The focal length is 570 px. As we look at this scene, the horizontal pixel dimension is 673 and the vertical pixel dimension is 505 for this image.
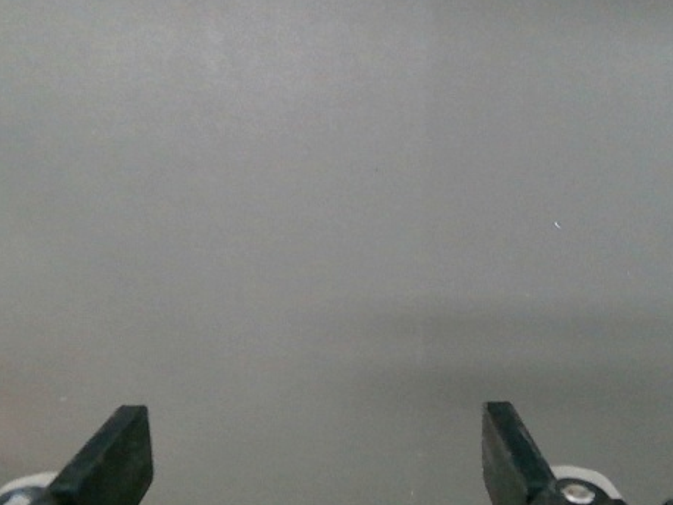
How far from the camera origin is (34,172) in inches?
22.72

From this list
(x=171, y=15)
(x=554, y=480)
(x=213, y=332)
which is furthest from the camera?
(x=213, y=332)

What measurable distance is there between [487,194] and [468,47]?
0.145 metres

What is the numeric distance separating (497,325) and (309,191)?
9.35 inches

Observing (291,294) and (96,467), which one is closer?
(96,467)

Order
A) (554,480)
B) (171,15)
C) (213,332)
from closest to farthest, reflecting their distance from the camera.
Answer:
1. (554,480)
2. (171,15)
3. (213,332)

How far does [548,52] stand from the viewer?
54.0cm

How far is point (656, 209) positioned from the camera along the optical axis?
56.3 cm

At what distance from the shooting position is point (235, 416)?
0.615 meters

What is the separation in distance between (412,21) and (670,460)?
1.759 feet

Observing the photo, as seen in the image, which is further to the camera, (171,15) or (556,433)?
(556,433)

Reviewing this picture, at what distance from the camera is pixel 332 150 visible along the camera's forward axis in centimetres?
56.3

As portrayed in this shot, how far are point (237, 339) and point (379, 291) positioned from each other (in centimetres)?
15.7

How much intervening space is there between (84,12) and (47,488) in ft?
1.799

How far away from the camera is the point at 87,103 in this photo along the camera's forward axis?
56.4cm

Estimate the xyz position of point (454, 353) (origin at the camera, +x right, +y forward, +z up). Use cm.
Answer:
(12.3, 59.5, -10.5)

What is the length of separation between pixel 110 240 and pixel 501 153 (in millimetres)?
405

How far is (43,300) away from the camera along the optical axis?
60.0 cm

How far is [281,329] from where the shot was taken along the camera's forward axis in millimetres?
597

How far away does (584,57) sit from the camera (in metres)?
0.540

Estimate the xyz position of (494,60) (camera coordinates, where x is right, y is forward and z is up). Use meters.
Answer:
(0.155, 0.544, 0.188)

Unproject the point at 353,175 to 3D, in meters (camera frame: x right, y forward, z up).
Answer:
(0.017, 0.567, 0.077)

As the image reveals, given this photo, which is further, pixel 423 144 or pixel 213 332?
pixel 213 332
